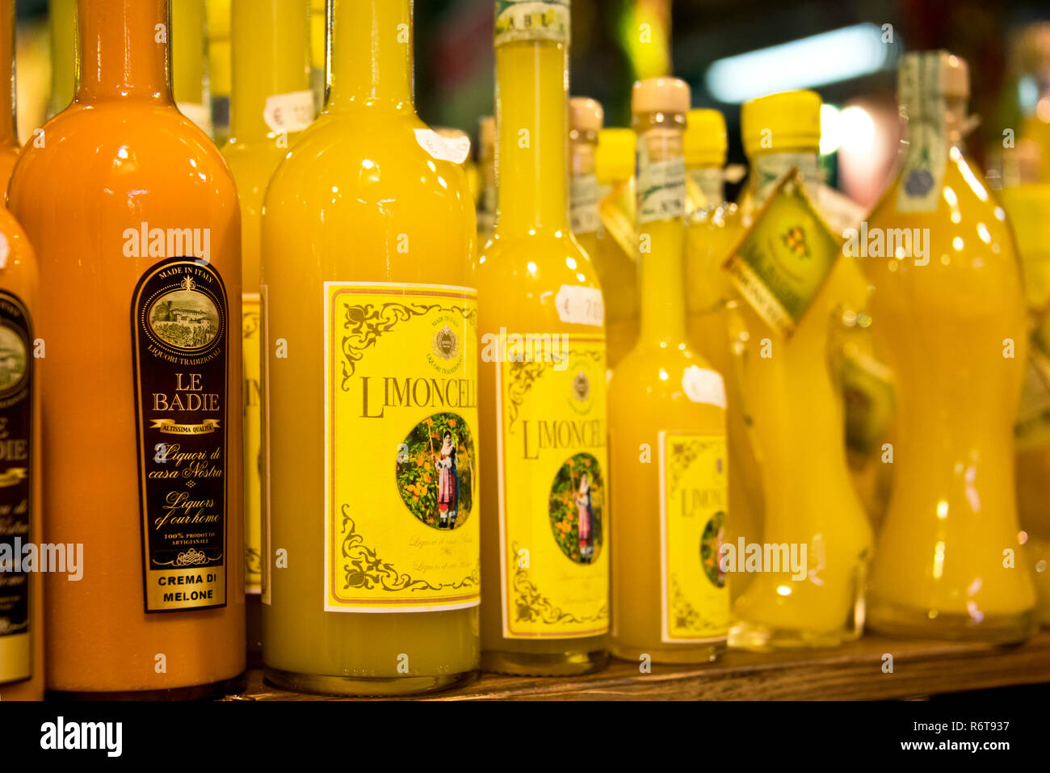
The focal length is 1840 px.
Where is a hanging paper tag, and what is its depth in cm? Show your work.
Location: (783, 256)
Edge pixels: (773, 325), (796, 170)
Span in the image = sqrt((796 - 773)**2 + (325 - 170)**2) = 157 px
Actual span ~ 6.4 cm
Distance from the camera = focal length * actual span / span in the image = 1840 * 6.4 / 157 = 75.0 cm
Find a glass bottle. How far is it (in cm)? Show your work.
Location: (948, 380)
Edge pixels: (935, 52), (956, 636)
Span in the image = sqrt((956 - 935)**2 + (636 - 52)**2) = 584 px
Actual span ~ 24.9 cm
Distance from the camera = focal length * actual span / span in the image = 1840 * 24.9 / 584 = 78.5 cm
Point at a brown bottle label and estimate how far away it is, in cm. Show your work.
Location: (182, 430)
Edge pixels: (178, 258), (185, 607)
Span in the image = sqrt((185 - 178)**2 + (607 - 258)**2) = 349 px
Actual span ~ 11.0 cm
Distance from the camera = focal length * actual span / span in the image = 1840 * 11.0 / 349 = 58.0 cm
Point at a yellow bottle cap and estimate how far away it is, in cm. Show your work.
Location: (781, 123)
Edge pixels: (741, 132), (819, 114)
Span in the image = sqrt((819 - 741)**2 + (132 - 114)**2) = 80 px
Actual span ~ 3.4 cm
Distance from the camera = focal length * actual span / span in the image = 1840 * 3.4 / 80 = 78.2 cm
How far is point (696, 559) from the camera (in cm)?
68.0
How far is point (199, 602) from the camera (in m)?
0.576
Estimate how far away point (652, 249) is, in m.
0.710
